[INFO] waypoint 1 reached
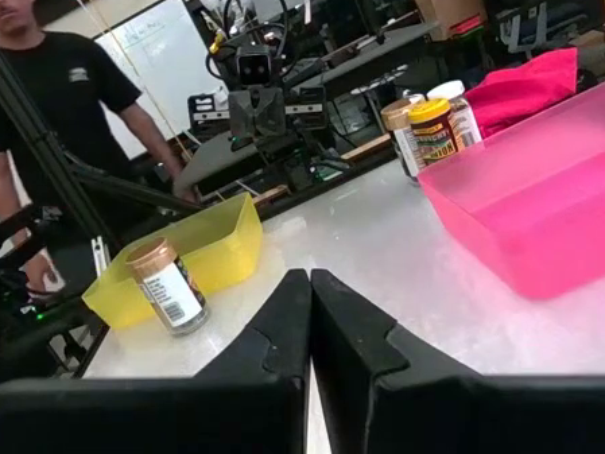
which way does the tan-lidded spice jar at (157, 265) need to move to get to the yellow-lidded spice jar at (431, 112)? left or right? right
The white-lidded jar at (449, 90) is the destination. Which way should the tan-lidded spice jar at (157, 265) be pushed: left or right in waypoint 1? right
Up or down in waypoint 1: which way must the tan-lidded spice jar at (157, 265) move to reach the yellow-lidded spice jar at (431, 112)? up
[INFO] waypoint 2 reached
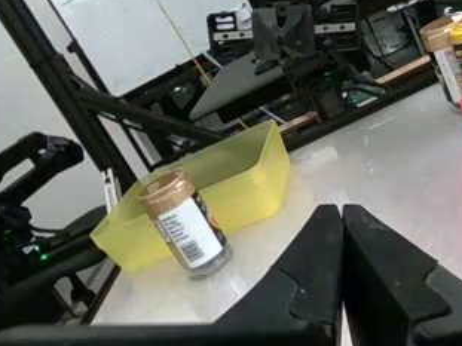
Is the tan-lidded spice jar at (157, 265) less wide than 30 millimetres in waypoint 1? no
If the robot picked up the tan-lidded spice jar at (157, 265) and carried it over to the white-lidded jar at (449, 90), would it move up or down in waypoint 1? up
